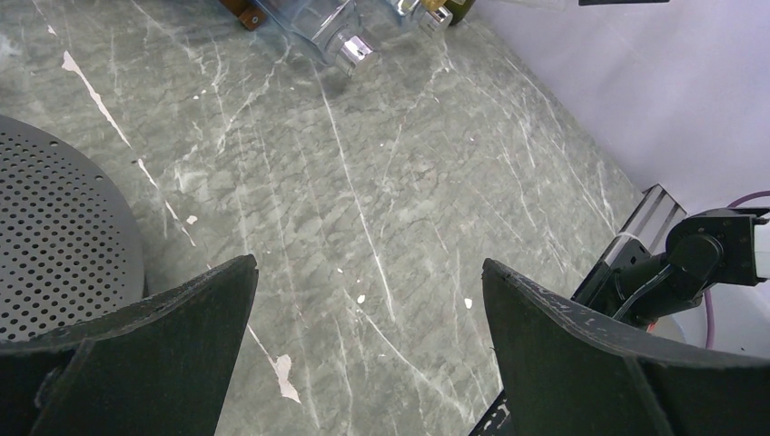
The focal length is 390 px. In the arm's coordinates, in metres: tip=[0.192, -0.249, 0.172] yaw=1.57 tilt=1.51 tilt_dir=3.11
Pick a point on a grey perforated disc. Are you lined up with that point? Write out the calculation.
Grey perforated disc: at (71, 249)
Going straight down, the gripper lands at: (274, 365)
Gap right in the picture ≈ -0.119 m
Gap up in the picture ≈ 0.025 m
Picture right, in the arm's axes = (cos(yaw), sin(yaw)) = (cos(1.57), sin(1.57)) = (0.001, 1.000)
Picture up, in the arm's axes = (-sin(yaw), cos(yaw)) = (-1.000, 0.001)
Move = gap right · picture right + gap up · picture up = -0.119 · (0.001, 1.000) + 0.025 · (-1.000, 0.001) = (-0.025, -0.119) m
New position = tip + move = (0.192, -0.249) + (-0.025, -0.119) = (0.167, -0.368) m
Length of the move = √((-0.025)² + (-0.119)²) = 0.122 m
Lined up (within 0.02 m)? 0.122 ≥ 0.02, so no
